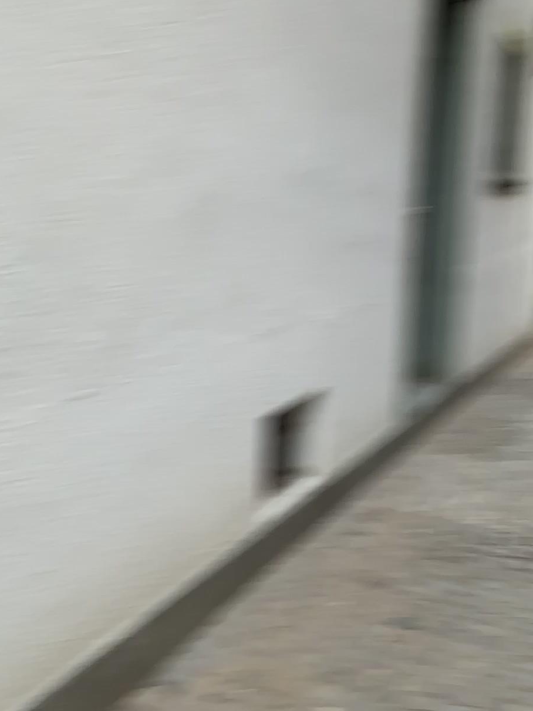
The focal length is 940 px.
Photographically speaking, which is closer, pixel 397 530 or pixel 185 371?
pixel 185 371

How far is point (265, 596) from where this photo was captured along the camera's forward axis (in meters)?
3.26

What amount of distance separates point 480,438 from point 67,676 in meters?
3.06

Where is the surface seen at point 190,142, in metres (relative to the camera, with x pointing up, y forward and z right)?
(0.50, 2.19, -0.18)

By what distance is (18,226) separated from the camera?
202 centimetres

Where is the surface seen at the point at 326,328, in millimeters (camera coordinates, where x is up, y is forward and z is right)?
(89, 3071, 197)

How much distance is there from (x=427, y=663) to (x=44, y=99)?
193 cm

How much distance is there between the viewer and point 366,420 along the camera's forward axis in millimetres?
3817

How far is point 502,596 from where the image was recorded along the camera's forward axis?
133 inches

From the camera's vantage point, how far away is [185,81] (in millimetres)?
2148

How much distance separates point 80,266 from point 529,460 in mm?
3134

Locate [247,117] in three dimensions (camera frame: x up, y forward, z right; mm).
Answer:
(616, 2396, -50)

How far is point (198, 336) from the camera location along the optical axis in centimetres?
232

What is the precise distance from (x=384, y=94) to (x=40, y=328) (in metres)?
1.77

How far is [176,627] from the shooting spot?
2.69 meters

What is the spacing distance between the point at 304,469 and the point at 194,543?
70 centimetres

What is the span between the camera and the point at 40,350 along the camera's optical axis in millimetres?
2092

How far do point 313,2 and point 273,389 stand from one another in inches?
44.4

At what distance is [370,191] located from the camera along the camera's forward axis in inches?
130
